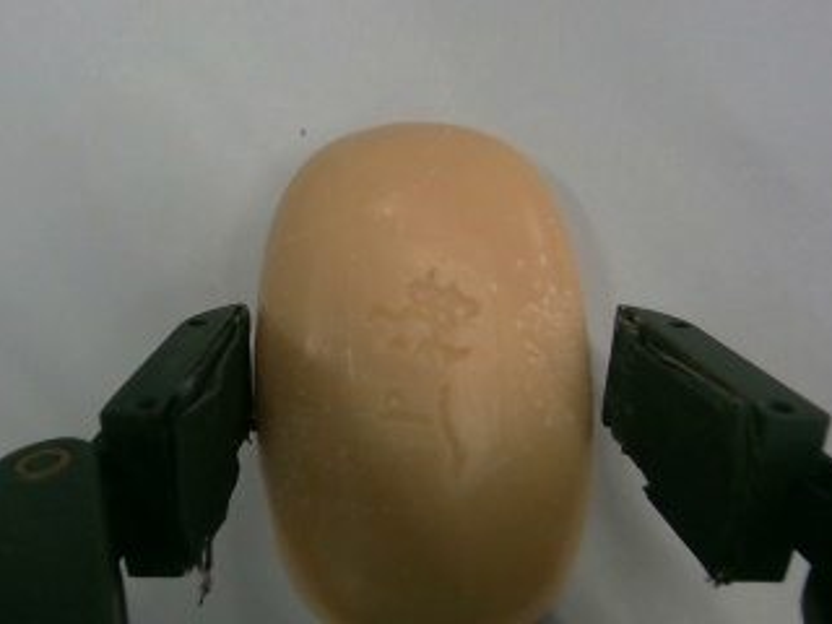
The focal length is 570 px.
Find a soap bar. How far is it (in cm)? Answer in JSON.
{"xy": [425, 422], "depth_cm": 7.5}
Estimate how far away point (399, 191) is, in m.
0.082
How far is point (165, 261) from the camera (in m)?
0.122
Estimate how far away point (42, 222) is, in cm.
12.4
